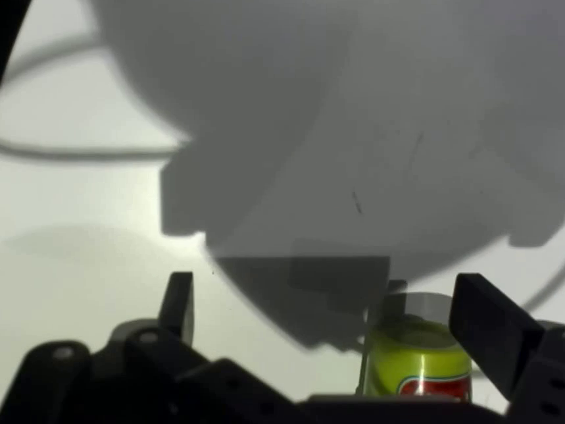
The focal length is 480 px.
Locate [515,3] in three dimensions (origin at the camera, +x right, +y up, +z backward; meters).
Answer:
(0.084, 0.076, -0.187)

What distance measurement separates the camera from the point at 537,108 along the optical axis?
199mm

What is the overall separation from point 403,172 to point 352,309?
2.49 inches

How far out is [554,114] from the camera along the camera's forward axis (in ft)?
0.66

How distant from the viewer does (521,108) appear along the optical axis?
19.8cm

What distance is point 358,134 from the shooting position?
19.6 centimetres

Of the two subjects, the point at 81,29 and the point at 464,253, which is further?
the point at 464,253

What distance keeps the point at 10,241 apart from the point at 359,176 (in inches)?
5.94

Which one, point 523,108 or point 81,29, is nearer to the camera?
point 81,29

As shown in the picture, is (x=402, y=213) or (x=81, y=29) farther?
(x=402, y=213)

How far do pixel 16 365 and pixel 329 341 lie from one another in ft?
0.48

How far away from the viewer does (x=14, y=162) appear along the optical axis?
190 mm

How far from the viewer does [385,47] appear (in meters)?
0.19

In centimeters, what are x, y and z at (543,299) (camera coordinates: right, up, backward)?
(11.2, -3.8, -22.0)

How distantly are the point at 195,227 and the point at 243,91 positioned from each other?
59 mm

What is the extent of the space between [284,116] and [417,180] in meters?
0.06

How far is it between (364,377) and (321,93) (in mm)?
125

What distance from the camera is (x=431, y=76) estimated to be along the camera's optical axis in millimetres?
192

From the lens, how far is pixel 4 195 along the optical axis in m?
0.19

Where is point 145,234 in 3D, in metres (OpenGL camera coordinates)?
(-0.059, -0.009, -0.201)

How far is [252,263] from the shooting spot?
20.8 centimetres
